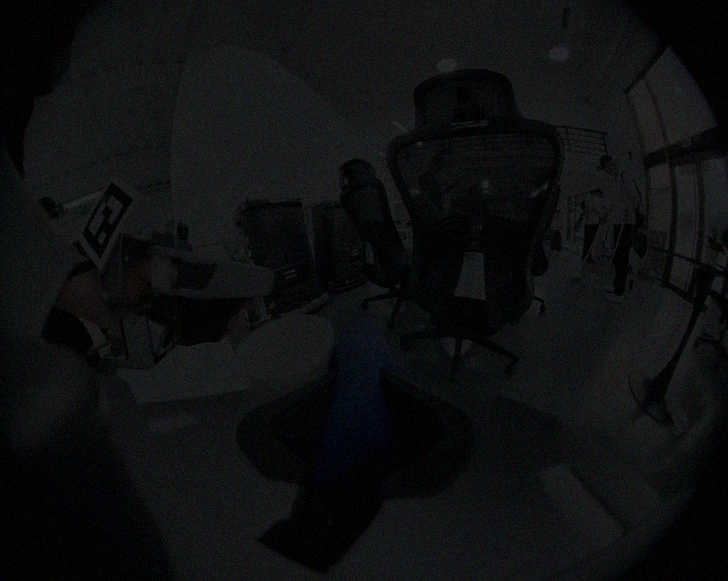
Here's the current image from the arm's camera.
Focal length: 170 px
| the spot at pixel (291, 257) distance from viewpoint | 135.5 cm |
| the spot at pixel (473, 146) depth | 32.3 cm |
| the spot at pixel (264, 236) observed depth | 116.7 cm |
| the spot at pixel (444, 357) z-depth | 87.8 cm |
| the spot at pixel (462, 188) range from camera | 42.4 cm |
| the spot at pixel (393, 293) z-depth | 148.9 cm |
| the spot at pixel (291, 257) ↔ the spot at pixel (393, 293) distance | 93.1 cm |
